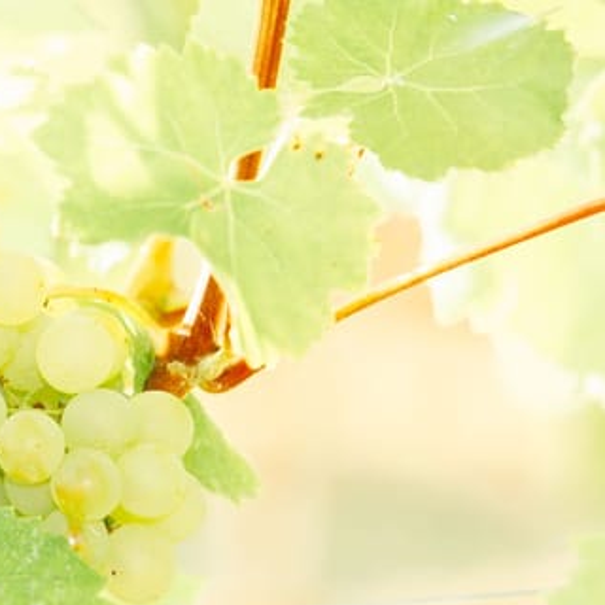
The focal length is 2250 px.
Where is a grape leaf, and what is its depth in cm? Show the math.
Position in the image: (195, 191)
Edge pixels: (78, 89), (354, 286)
Size in the image = sqrt((354 - 78)^2 + (286 - 89)^2) = 339 px
Real size: about 6.6 cm
Distance = focal length * real size / size in the image = 2250 * 6.6 / 339 = 43.8 cm
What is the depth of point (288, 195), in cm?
43.7
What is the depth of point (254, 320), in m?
0.43
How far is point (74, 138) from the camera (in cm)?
44.3
